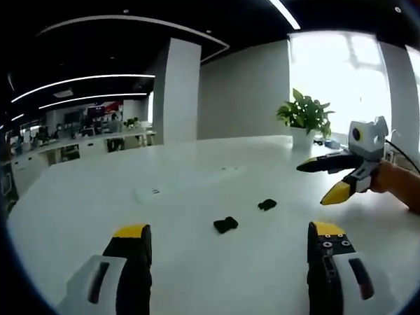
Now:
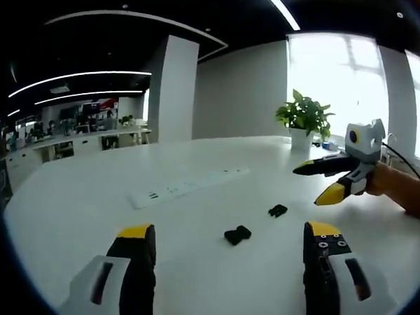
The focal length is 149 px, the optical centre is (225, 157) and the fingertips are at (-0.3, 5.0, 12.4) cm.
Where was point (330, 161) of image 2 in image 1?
[334, 158]
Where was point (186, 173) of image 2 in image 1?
[187, 172]
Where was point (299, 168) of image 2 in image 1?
[302, 165]
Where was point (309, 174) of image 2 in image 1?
[312, 171]
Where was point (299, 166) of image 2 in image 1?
[303, 163]
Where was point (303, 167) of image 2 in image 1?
[306, 164]
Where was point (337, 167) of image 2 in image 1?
[340, 164]
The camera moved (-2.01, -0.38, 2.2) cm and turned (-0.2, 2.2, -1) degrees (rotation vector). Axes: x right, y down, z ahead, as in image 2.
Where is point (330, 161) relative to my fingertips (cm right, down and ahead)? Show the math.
In image 1: (334, 158)
Lens distortion: too large to triangulate
Depth ≈ 24.5 cm
Right of the camera ≈ 21.1 cm
Down from the camera ≈ 0.7 cm
From the fingertips = (right, down, depth) − fingertips = (21.1, 0.7, 24.5) − (-0.3, 5.0, 12.4) = (21.4, -4.3, 12.1) cm
Between the fingers? no
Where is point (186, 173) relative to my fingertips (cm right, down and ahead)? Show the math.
In image 1: (187, 172)
Lens distortion: small
Corrected for the turn = (187, 172) rotated by (0.2, -2.2, 1) degrees = (181, 171)
Shift in x = 181 − 186 = -5 px, too small to triangulate
Depth ≈ 35.1 cm
Right of the camera ≈ -9.6 cm
Down from the camera ≈ 4.0 cm
From the fingertips = (right, down, depth) − fingertips = (-9.6, 4.0, 35.1) − (-0.3, 5.0, 12.4) = (-9.3, -1.0, 22.7) cm
Between the fingers? no
